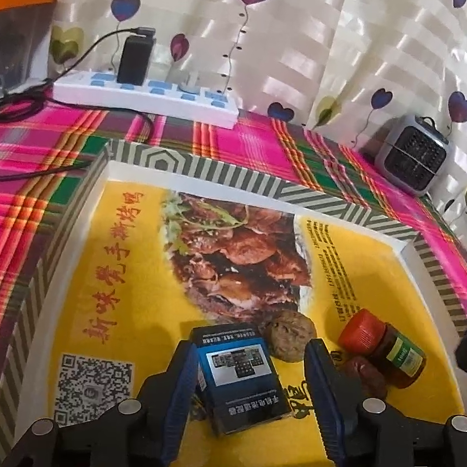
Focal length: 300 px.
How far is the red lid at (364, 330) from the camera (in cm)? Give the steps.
Physical size ≈ 2.7 cm
Edge pixels: (349, 352), (375, 316)
Apparent size = √((375 - 349)² + (352 - 316)²) = 44 px
Depth = focal length × physical size / apparent size = 300 × 2.7 / 44 = 18.4 cm
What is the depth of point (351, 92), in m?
0.43
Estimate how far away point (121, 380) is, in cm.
13.0
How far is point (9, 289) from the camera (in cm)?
13.5
